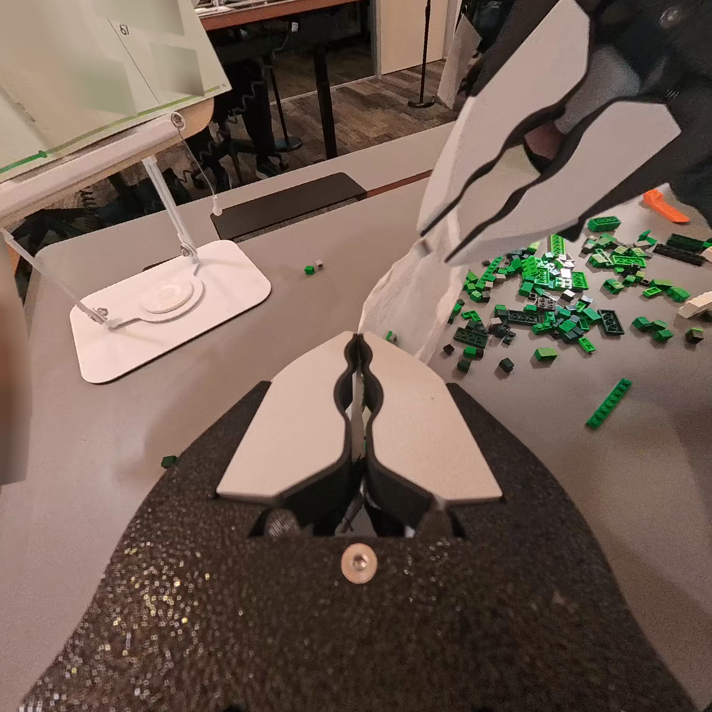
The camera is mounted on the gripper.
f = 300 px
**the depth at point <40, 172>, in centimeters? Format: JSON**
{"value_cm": 22.7}

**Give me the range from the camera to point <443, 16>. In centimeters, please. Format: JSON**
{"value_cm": 332.6}

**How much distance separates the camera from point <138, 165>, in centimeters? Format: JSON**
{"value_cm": 230.4}

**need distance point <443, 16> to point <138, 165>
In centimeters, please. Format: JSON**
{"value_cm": 365.6}

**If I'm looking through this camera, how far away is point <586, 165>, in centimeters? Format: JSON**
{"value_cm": 12.2}

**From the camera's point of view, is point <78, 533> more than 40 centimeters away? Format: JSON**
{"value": false}

